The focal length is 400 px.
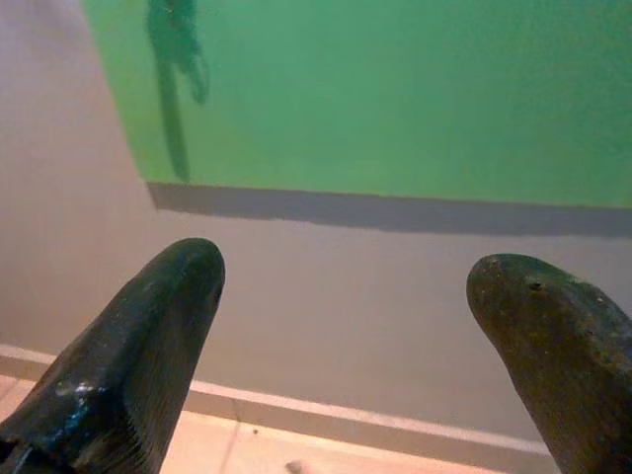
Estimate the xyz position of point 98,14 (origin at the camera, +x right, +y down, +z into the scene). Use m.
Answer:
(-0.204, -0.207, 0.376)

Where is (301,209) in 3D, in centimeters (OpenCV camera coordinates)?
(-1.6, -2.9, 47.8)

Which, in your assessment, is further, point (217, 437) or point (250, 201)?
point (217, 437)

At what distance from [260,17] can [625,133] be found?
33.5 cm

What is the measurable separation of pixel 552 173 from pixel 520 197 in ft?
0.115

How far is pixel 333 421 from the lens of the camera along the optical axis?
0.761 m

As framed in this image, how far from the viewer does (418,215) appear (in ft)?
1.476

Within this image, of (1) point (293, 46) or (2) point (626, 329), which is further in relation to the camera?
(1) point (293, 46)

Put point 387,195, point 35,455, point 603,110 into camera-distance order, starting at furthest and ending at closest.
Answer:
point 387,195, point 603,110, point 35,455

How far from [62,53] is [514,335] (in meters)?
0.499

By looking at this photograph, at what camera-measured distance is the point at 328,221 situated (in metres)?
0.482

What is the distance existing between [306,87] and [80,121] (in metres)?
0.279

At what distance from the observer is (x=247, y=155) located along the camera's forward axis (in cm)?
43.4

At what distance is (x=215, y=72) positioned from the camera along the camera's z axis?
38.7 centimetres

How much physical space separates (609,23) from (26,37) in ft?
1.764

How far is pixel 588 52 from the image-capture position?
0.319 metres

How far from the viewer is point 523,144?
369mm

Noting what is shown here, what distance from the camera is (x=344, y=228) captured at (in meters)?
0.484

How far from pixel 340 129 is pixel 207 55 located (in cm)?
14.4

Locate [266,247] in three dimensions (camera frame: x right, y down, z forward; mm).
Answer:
(-64, 18, 527)

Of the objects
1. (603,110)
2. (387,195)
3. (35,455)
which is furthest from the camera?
(387,195)

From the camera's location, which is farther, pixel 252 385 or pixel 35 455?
pixel 252 385

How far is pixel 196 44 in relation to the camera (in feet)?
1.231
